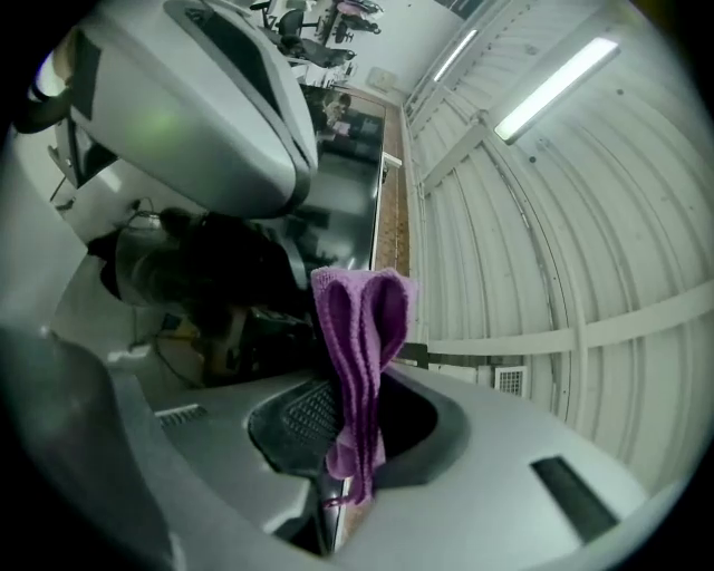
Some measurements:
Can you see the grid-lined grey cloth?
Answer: No.
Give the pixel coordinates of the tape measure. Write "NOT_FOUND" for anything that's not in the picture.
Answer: NOT_FOUND
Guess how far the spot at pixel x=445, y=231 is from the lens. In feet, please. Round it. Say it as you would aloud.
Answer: Five feet.
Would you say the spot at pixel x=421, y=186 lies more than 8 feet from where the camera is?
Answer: No.
